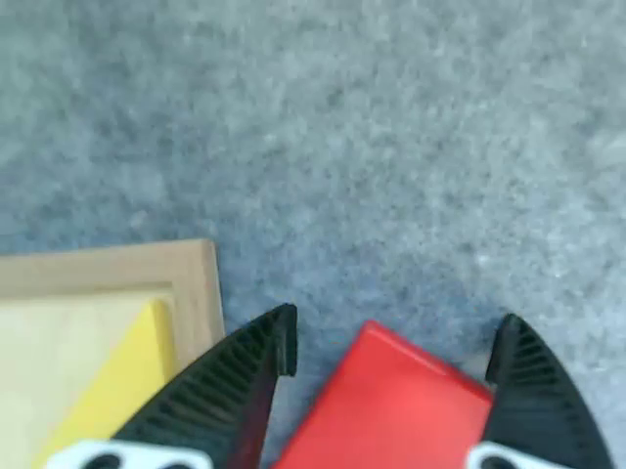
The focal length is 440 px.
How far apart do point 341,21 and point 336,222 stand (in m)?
0.052

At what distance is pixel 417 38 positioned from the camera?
0.113m

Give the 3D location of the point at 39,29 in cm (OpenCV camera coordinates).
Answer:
(-8.1, -5.9, 12.5)

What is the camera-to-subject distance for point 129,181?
125 millimetres

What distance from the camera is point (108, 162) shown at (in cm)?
12.6

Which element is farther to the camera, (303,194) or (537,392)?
(303,194)

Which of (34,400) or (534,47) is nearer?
(534,47)

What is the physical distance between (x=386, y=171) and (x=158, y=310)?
0.071 metres

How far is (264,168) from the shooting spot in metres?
0.120

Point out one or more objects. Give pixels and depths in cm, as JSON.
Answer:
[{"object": "tray", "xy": [196, 283], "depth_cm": 11.7}]

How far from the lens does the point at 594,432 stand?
7.9 centimetres

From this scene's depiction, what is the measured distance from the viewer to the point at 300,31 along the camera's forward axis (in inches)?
4.58

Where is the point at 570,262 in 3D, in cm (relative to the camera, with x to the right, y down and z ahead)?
(6.3, 0.7, 11.3)

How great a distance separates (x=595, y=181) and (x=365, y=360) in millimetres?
73

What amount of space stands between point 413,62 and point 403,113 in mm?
13

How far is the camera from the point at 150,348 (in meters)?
0.119

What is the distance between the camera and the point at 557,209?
11.2cm

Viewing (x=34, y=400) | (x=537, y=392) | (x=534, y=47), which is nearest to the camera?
(x=537, y=392)
